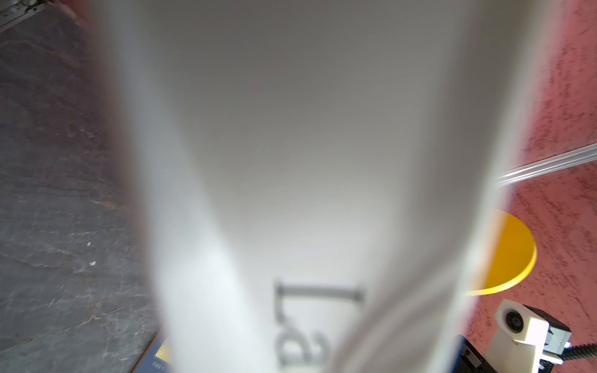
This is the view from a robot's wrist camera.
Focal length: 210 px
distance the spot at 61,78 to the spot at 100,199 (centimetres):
22
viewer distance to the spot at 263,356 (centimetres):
6
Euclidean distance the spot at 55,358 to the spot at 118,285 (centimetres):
9
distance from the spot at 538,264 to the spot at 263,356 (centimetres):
96
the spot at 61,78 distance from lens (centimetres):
37
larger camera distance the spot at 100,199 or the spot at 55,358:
spot at 100,199
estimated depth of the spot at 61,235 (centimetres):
31
